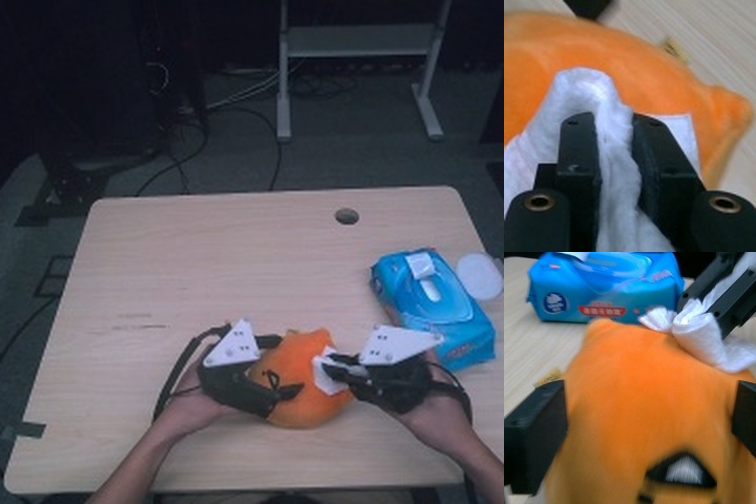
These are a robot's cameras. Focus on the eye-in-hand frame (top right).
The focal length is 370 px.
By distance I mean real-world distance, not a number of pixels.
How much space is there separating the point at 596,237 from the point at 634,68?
58mm

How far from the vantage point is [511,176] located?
0.091m

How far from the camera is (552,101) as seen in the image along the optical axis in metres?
0.097

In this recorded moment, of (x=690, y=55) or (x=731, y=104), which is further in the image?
(x=690, y=55)

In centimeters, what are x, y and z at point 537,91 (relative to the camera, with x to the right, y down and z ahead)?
(-2.7, -1.0, 10.4)

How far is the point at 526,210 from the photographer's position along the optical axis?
6.4 cm

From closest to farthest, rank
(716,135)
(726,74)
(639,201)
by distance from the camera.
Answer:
(639,201), (716,135), (726,74)

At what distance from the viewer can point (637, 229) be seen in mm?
77

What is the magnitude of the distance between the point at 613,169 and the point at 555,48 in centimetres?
4.9

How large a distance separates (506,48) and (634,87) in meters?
0.043

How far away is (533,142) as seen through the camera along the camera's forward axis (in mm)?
94

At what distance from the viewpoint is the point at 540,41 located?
0.388ft

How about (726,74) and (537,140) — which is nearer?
(537,140)

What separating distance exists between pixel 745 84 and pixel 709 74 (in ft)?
0.089

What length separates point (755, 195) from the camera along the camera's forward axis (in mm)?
232

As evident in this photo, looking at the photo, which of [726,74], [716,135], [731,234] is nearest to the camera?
[731,234]

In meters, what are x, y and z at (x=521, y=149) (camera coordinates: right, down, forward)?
(-0.028, 0.006, 0.094)

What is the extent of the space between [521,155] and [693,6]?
28.8 centimetres

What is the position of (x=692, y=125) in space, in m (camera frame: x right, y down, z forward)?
(0.018, 0.000, 0.113)

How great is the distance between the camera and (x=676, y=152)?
0.274ft

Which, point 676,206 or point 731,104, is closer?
point 676,206

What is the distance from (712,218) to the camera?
6.7 centimetres

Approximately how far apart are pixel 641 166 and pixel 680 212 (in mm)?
15
